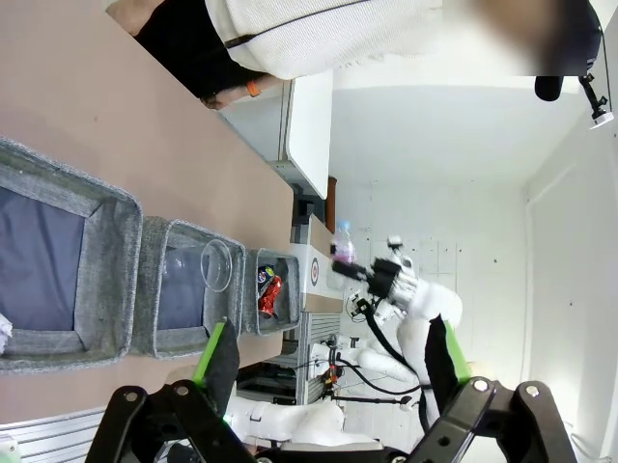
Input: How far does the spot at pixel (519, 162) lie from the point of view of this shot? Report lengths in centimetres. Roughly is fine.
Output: 280 centimetres
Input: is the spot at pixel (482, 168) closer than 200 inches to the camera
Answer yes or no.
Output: yes
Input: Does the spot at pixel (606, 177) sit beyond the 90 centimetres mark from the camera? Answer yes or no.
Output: yes
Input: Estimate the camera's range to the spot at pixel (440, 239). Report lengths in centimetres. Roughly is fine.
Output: 345 centimetres
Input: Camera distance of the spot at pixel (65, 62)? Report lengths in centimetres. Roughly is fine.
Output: 35 centimetres
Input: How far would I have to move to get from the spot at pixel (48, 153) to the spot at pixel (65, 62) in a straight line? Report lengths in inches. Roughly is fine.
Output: 5 inches
